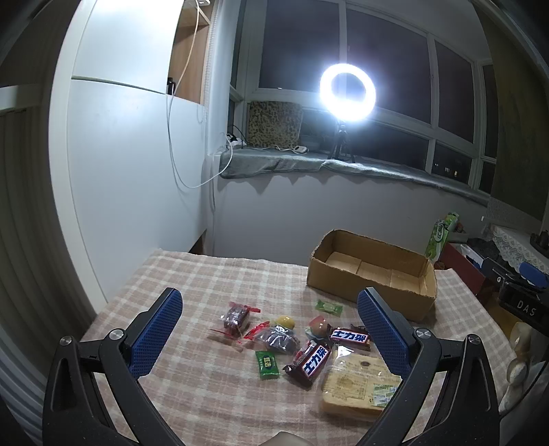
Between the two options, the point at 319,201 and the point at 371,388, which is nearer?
the point at 371,388

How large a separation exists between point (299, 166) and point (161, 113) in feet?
1.732

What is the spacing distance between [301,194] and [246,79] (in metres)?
1.054

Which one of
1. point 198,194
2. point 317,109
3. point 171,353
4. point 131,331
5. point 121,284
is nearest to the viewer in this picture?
point 131,331

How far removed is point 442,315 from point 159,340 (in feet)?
1.577

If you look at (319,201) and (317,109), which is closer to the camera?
(319,201)

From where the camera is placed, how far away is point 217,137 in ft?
2.841

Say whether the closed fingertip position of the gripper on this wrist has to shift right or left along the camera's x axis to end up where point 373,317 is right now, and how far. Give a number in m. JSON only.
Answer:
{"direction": "right", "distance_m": 0.050}

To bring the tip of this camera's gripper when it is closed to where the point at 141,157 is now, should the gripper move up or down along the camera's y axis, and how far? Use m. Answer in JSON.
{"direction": "up", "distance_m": 0.190}

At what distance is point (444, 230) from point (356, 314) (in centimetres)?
81.7

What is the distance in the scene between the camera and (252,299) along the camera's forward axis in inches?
14.09

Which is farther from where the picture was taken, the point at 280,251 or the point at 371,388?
the point at 280,251

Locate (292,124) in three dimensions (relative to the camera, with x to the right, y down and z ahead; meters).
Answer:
(0.146, -0.712, 1.318)

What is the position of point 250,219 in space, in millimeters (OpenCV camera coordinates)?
(-82, -38, 878)

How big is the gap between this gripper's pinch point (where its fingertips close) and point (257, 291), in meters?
0.262

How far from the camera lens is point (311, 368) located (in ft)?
0.709

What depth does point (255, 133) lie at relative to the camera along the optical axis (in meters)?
1.336

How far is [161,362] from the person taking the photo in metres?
0.215

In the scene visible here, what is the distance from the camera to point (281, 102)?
4.156ft

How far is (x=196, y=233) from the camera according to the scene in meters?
0.784

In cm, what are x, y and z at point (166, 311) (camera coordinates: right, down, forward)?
(-4.9, 3.9, 8.5)

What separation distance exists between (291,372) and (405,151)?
1788 mm

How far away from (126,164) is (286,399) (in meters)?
0.473

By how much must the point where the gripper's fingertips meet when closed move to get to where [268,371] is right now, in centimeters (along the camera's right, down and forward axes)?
(-0.2, 14.7, 9.4)

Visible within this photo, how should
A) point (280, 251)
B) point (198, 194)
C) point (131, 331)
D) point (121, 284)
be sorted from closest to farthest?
point (131, 331) → point (121, 284) → point (198, 194) → point (280, 251)

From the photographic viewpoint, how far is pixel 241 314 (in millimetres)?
290

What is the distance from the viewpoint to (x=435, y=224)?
83.0cm
